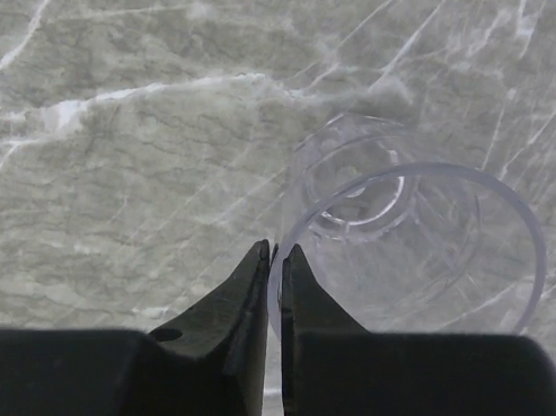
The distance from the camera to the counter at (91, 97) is 18 cm.
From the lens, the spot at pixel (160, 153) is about 19 cm away.
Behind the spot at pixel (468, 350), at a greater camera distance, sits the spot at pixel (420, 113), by 18 cm.
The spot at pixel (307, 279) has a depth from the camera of 11 cm.
